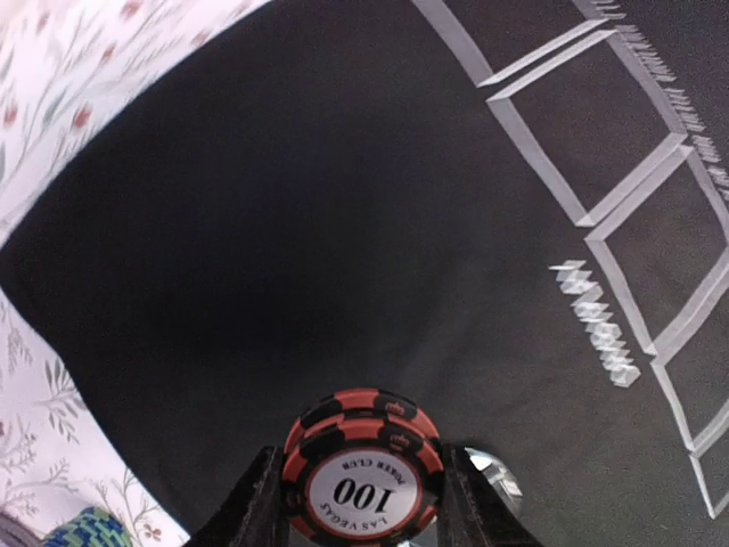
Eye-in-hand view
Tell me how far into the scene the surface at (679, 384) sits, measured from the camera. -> 15.3 cm
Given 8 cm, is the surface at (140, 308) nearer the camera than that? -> no
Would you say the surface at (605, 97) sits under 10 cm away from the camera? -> no
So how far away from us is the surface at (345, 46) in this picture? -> 14.7 cm
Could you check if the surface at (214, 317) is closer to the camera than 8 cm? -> no
